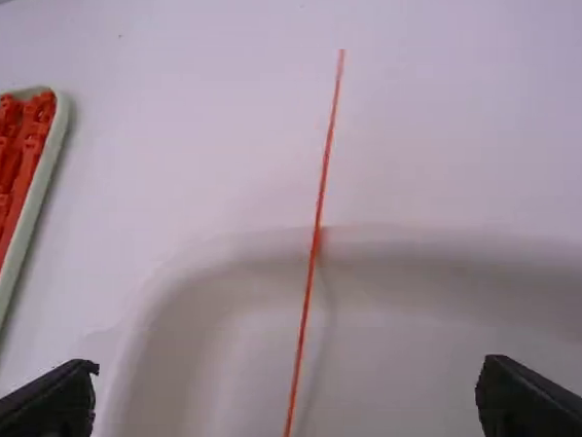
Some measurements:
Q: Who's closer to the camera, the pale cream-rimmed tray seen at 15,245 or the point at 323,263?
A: the point at 323,263
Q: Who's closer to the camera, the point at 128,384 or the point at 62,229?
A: the point at 128,384
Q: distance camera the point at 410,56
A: 207 mm
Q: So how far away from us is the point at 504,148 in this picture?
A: 172 mm
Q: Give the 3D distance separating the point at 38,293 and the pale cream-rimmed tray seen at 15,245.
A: 34 mm
